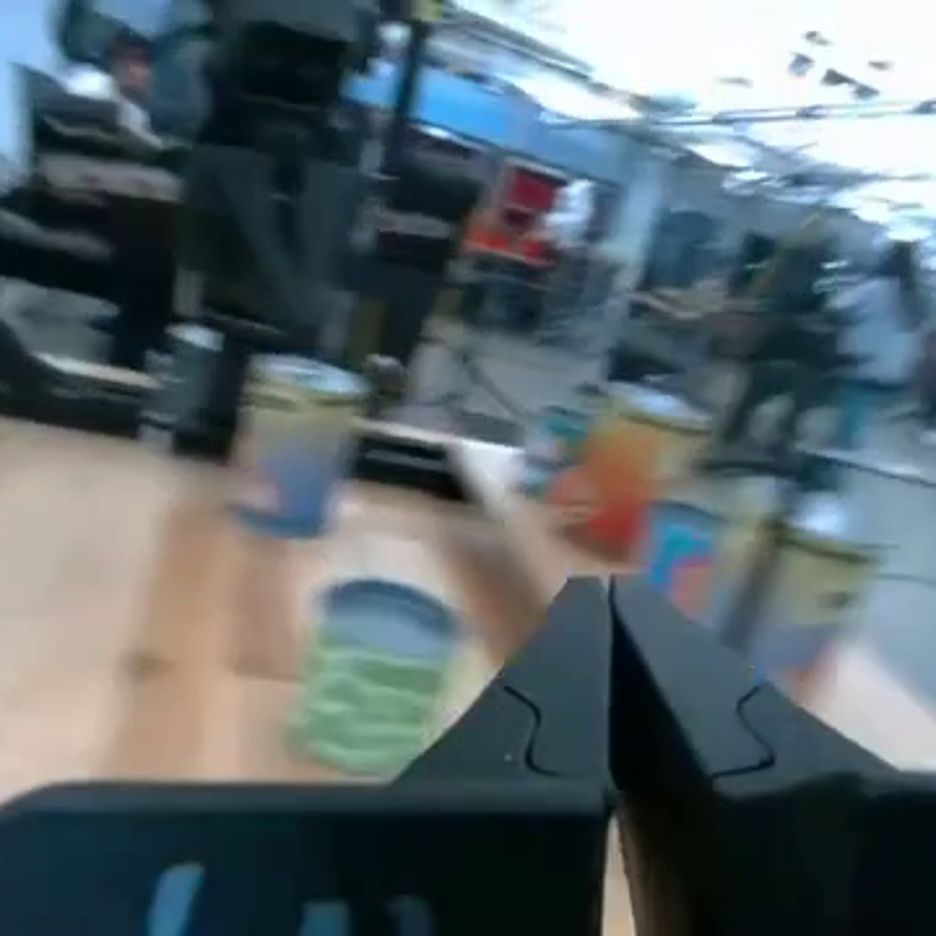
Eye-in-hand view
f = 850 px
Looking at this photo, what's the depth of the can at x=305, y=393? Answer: approx. 20.0 in
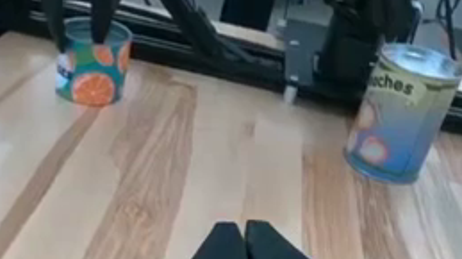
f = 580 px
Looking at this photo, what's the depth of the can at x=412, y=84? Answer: approx. 17.7 in
